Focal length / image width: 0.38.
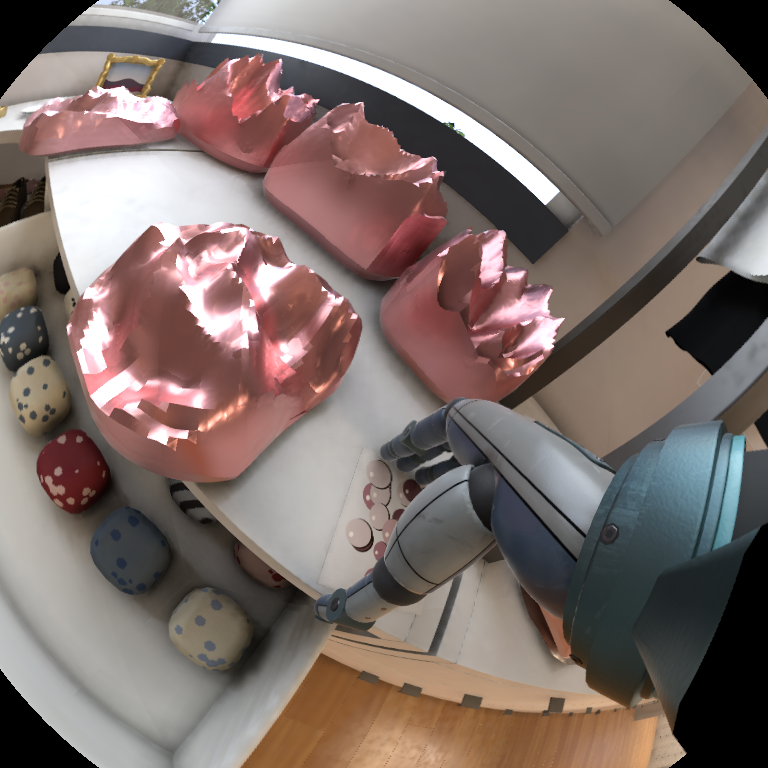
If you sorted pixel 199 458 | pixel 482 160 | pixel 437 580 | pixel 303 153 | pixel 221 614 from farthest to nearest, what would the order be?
pixel 482 160 > pixel 303 153 > pixel 221 614 > pixel 199 458 > pixel 437 580

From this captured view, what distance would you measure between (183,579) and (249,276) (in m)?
0.270

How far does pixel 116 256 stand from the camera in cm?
14.3

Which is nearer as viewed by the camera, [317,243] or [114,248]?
[114,248]

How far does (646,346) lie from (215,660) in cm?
74.9

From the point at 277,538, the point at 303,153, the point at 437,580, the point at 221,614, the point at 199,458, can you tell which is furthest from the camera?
the point at 303,153

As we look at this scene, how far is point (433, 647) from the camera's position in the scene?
0.439 ft

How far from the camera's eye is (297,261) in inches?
11.56

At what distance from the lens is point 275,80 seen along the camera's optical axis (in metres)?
0.300

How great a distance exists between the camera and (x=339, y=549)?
0.144 metres

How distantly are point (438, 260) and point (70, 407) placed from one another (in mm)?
413

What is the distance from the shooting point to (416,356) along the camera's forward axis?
0.925ft

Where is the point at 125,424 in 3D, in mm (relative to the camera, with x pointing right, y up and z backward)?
(-97, -15, -77)

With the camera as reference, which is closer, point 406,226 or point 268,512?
point 268,512

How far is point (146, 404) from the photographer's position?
8.3 cm

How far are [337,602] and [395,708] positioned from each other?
103.3cm

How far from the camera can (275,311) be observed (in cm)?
16.5

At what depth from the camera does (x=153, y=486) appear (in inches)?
8.28

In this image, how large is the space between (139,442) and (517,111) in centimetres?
58.6

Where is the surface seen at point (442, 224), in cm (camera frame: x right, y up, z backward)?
(7.7, 21.1, -33.6)

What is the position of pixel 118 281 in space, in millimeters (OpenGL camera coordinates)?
(-150, 58, -106)

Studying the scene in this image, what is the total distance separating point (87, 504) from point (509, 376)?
422 mm

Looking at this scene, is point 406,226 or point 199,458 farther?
point 406,226
